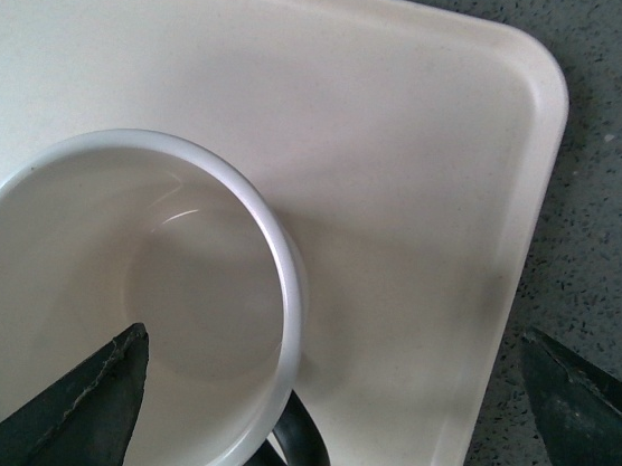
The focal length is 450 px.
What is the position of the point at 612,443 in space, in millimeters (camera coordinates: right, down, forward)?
(50, 35, 75)

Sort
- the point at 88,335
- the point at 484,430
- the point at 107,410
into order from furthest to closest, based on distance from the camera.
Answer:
the point at 484,430 > the point at 88,335 > the point at 107,410

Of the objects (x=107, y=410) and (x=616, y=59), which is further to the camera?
(x=616, y=59)

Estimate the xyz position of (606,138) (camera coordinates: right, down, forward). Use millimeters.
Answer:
(127, -41, 194)

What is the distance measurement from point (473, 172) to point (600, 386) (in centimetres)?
12.7

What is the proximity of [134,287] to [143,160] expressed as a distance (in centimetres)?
9.1

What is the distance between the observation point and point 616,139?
0.19 metres

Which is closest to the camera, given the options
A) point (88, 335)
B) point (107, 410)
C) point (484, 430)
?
point (107, 410)

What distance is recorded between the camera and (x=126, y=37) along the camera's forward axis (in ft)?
0.69

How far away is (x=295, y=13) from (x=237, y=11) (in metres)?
0.03

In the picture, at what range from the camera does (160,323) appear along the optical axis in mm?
192

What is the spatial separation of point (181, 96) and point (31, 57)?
0.263ft

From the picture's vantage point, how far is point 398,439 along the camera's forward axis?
0.602ft

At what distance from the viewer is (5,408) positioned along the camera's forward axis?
0.380 feet

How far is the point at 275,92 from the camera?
0.20 m

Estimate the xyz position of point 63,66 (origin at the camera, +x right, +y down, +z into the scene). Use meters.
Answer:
(-0.120, -0.081, 0.211)

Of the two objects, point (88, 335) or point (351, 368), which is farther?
point (351, 368)

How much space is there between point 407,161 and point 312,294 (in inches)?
2.80

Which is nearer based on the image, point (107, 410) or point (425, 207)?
point (107, 410)

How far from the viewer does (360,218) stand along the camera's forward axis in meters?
0.19

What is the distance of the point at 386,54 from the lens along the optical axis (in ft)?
0.66

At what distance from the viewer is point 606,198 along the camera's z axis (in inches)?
7.53

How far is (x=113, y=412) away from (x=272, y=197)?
0.13 m
